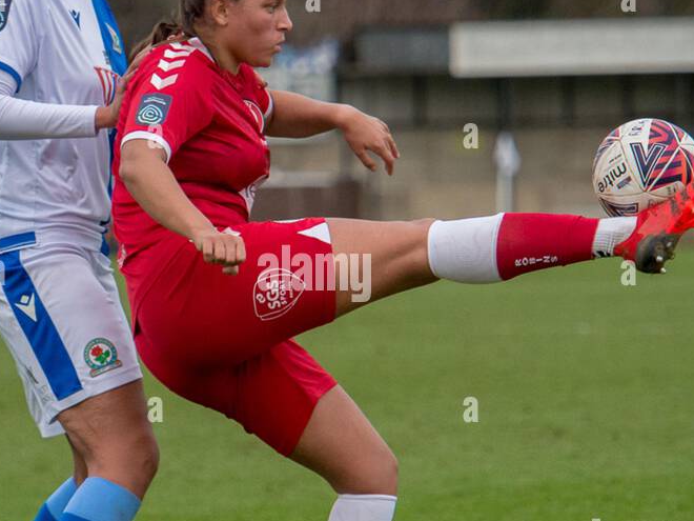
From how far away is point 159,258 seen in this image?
957 centimetres

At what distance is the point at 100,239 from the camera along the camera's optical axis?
34.7 feet

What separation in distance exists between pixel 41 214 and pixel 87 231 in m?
0.21

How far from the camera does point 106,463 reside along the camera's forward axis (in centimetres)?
1003

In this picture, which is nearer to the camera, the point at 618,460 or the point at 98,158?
the point at 98,158

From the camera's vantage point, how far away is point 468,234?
358 inches

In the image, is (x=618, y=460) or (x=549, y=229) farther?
(x=618, y=460)

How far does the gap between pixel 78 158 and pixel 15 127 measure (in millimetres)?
662

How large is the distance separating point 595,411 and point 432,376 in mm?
4955

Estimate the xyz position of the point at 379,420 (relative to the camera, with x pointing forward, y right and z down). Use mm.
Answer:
(23098, 201, 999)

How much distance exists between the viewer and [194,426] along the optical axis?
77.4ft

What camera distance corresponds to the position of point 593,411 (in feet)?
76.7

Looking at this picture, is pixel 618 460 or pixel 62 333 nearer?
pixel 62 333

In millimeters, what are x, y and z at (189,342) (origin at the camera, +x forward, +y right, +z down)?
(9471, -403, 210)

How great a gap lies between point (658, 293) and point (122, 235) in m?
36.0

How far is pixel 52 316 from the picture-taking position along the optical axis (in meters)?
10.1

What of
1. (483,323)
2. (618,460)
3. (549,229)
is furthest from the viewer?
(483,323)

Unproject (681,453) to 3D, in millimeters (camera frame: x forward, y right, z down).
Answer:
(19658, 1781, 1023)

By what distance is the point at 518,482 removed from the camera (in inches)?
710

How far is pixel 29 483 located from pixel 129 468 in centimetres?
887

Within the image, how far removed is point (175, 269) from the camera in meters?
9.49

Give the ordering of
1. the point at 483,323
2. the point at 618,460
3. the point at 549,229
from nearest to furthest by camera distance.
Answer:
the point at 549,229 → the point at 618,460 → the point at 483,323

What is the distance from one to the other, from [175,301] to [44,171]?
0.96m
